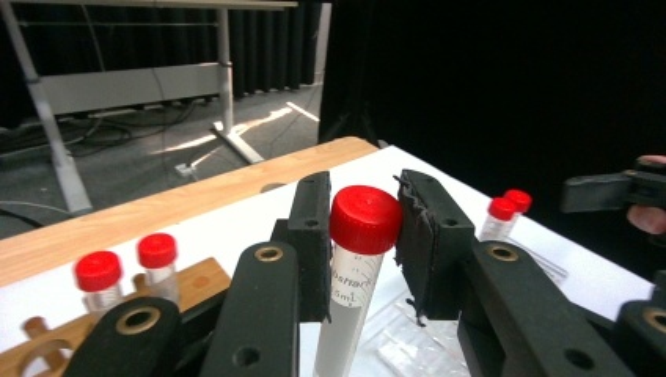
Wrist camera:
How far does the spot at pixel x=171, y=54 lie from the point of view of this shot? 1.85 meters.
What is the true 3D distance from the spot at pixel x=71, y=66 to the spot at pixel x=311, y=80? 1.51 meters.
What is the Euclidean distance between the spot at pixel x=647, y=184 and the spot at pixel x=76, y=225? 0.54 meters.
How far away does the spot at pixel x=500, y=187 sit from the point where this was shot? 1.19 meters.
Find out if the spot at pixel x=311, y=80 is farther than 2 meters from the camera Yep.
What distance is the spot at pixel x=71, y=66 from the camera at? 1.54 meters.
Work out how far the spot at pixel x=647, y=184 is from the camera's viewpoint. 0.22 meters.
